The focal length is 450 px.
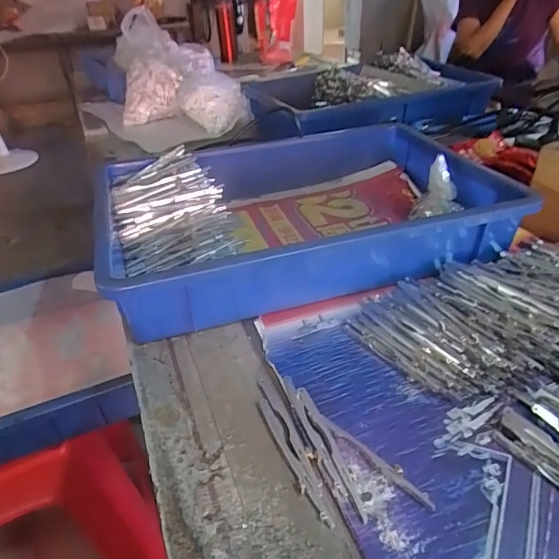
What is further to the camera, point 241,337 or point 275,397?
point 241,337

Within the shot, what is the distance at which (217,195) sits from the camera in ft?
1.598

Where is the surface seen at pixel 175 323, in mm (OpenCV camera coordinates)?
(-92, 38, 391)

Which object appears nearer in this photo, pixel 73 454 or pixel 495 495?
pixel 495 495

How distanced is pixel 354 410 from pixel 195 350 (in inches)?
5.77

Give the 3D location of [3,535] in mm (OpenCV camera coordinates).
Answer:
(-562, 521, 908)

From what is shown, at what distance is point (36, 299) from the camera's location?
0.707 m

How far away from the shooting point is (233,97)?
0.915m

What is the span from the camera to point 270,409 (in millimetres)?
333

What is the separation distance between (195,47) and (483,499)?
3.506 feet

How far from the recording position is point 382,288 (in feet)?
1.458

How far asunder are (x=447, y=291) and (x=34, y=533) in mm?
957

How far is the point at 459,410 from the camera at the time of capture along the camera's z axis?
330 mm

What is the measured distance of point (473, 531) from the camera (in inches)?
10.23

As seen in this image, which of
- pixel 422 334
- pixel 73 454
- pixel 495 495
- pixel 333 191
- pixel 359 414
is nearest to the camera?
pixel 495 495

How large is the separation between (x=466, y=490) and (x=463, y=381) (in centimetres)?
8.5

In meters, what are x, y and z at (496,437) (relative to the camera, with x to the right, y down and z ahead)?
(0.151, 0.110, 0.310)

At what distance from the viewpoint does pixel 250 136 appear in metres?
0.680

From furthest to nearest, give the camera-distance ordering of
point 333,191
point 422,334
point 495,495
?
point 333,191 → point 422,334 → point 495,495

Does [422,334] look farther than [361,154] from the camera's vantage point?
No

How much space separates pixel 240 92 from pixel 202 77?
8.3 centimetres

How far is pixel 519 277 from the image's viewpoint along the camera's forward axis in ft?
1.339

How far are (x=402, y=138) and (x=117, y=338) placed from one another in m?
0.507
